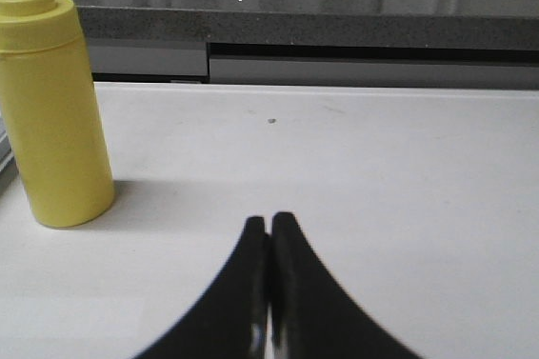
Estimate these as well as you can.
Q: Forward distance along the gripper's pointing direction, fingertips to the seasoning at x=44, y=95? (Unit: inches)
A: 7.6 inches.
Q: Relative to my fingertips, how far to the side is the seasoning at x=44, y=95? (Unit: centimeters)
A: Left by 14.9 centimeters.
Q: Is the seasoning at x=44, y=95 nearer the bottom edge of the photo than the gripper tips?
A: No.
